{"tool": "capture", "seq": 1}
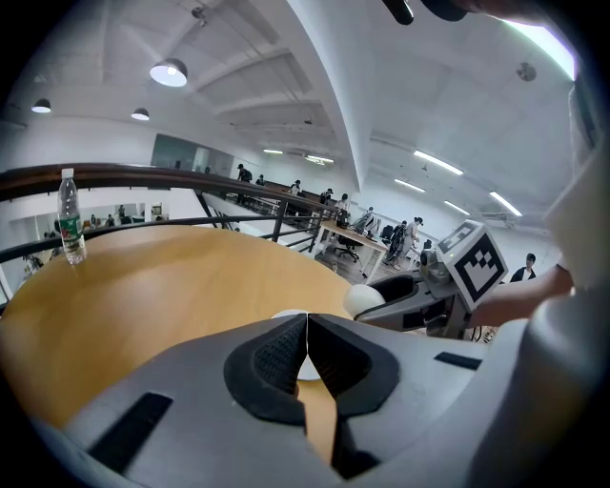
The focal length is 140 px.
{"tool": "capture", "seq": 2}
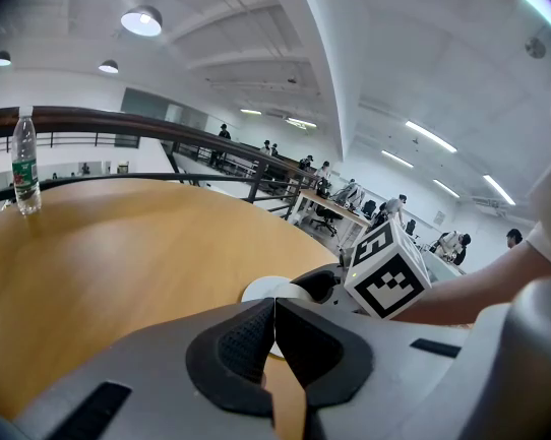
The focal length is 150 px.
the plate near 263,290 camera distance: 0.25 meters
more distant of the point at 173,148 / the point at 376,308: the point at 173,148
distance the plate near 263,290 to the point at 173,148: 6.90 meters
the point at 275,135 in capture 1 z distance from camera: 5.11 meters
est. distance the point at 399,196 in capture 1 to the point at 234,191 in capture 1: 6.24 meters
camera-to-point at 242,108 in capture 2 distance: 5.64 meters
